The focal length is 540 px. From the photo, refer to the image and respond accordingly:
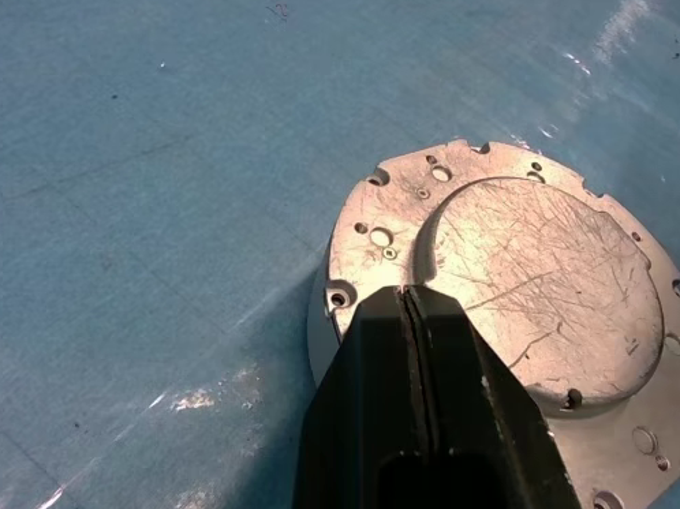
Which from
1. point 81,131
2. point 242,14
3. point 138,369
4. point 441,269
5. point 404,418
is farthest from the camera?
point 242,14

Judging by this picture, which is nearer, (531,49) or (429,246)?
(429,246)

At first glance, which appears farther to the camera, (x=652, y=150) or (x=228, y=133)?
(x=652, y=150)

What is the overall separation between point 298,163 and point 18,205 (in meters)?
0.08

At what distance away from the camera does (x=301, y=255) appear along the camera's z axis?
16.0 cm

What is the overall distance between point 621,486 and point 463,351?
0.175ft

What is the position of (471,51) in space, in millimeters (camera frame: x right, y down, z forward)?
(62, -96, 249)

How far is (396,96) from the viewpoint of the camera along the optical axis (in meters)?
0.21

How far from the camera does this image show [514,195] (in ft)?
0.40

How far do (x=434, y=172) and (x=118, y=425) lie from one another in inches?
3.65

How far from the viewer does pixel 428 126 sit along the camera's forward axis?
0.21 m

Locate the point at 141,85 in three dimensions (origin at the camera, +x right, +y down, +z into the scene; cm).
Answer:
(-6.5, -5.6, 17.6)

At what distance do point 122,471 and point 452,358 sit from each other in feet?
0.27

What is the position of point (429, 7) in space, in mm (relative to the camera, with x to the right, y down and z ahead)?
(44, -121, 257)

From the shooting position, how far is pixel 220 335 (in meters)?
0.14

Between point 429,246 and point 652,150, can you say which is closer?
point 429,246

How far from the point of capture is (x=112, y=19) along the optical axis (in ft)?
0.61

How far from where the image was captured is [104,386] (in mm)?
125

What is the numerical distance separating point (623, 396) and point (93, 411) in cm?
11.1

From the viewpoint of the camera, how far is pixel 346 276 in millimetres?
109

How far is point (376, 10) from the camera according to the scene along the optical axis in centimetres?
24.0

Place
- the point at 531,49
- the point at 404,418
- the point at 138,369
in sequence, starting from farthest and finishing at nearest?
the point at 531,49
the point at 138,369
the point at 404,418

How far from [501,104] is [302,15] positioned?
0.09 meters
